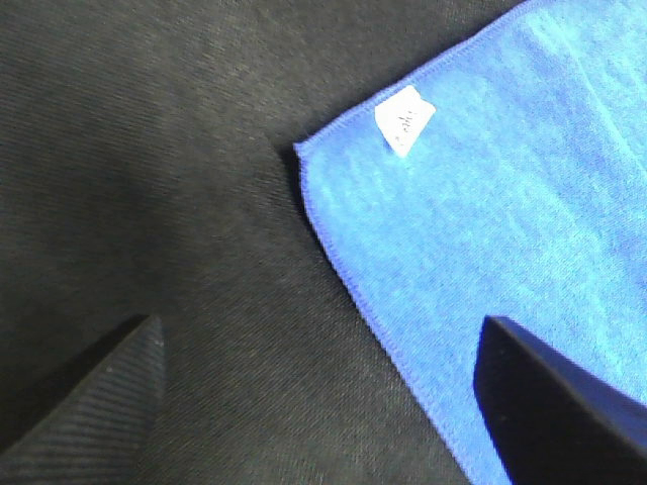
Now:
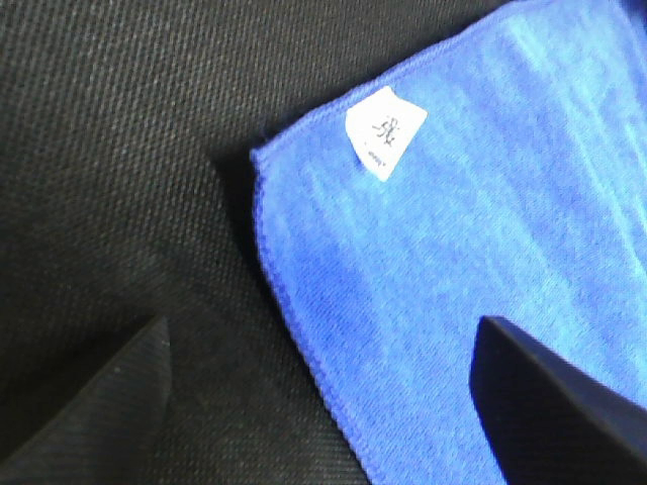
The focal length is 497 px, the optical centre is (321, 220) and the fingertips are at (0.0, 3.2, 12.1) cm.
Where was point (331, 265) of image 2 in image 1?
[366, 220]
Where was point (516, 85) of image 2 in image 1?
[534, 69]
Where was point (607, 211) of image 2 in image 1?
[633, 170]
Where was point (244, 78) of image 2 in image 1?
[299, 94]
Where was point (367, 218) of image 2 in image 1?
[395, 186]
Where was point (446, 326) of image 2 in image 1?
[467, 267]
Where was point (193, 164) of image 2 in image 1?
[265, 155]
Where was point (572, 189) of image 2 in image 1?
[595, 153]
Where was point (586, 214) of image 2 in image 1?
[611, 174]
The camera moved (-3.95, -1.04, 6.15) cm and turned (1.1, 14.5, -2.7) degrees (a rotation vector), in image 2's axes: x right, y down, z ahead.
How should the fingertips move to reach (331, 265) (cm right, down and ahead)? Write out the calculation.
In image 1: (366, 220)
Lens distortion: small
Without the rotation = (366, 220) rotated by (-1.1, -14.5, 2.7) degrees = (239, 229)
Disparity in x = 239 - 331 = -92 px
Pixels from centre = 239 - 321 = -82 px
Depth = (focal length · move right - pixels from centre · move ahead) / disparity = (497 · (-3.95) - (-82) · 6.15) / (-92) = (-1963.15 - (-504.3)) / (-92) = -1458.85 / (-92) = 15.9 cm
Right of the camera = (x - centre x) · depth / focal length = (331 - 321) · 15.9 / 497 = 0.3 cm
Down from the camera = (y - centre y) · depth / focal length = (265 - 220) · 15.9 / 497 = 1.4 cm
Offset = (right, down, depth) - fingertips = (0.3, 1.4, 15.9) - (0.0, 3.2, 12.1) = (0.3, -1.8, 3.8) cm
Between the fingers? no
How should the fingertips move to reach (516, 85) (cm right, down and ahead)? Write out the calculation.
In image 1: (534, 69)
Lens distortion: small
Without the rotation = (534, 69) rotated by (-1.1, -14.5, 2.7) degrees = (402, 96)
Disparity in x = 402 - 516 = -114 px
Pixels from centre = 402 - 321 = 81 px
Depth = (focal length · move right - pixels from centre · move ahead) / disparity = (497 · (-3.95) - 81 · 6.15) / (-114) = (-1963.15 - 498.15) / (-114) = -2461.3 / (-114) = 21.6 cm
Right of the camera = (x - centre x) · depth / focal length = (516 - 321) · 21.6 / 497 = 8.5 cm
Down from the camera = (y - centre y) · depth / focal length = (85 - 220) · 21.6 / 497 = -5.9 cm
Offset = (right, down, depth) - fingertips = (8.5, -5.9, 21.6) - (0.0, 3.2, 12.1) = (8.5, -9.1, 9.5) cm
Between the fingers? no
